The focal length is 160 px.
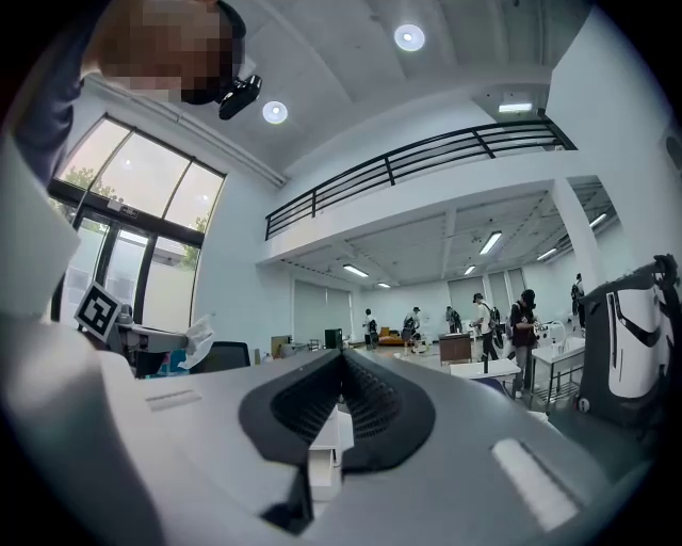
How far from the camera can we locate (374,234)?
2732 millimetres

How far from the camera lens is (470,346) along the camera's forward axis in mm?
2976

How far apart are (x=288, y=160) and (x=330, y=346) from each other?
17.343 ft

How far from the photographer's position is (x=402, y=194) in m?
1.84

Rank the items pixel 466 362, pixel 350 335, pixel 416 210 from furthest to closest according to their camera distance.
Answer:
pixel 350 335, pixel 466 362, pixel 416 210

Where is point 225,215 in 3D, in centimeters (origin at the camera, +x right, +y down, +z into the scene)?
(-250.2, -115.9, 284.7)

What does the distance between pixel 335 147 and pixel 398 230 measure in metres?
2.42

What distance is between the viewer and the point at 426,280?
5.77m

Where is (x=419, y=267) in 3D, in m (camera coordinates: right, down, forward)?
(2.237, -0.106, 4.486)

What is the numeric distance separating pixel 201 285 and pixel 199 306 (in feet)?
1.25

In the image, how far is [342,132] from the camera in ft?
9.39

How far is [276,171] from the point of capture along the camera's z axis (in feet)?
12.29

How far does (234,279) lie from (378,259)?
329.5 centimetres

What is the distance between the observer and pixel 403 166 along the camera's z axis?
207.2 centimetres

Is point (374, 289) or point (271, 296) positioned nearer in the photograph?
point (271, 296)

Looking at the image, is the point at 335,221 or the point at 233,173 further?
the point at 233,173

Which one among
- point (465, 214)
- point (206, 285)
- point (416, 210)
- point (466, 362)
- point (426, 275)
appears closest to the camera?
point (416, 210)

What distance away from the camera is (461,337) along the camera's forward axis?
312.8 cm

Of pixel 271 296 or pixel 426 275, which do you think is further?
pixel 426 275

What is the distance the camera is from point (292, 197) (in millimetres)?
3518

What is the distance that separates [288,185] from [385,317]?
18.873 ft

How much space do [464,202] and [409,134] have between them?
5.500 ft

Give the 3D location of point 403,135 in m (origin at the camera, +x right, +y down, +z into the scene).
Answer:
(1.049, -2.374, 2.237)
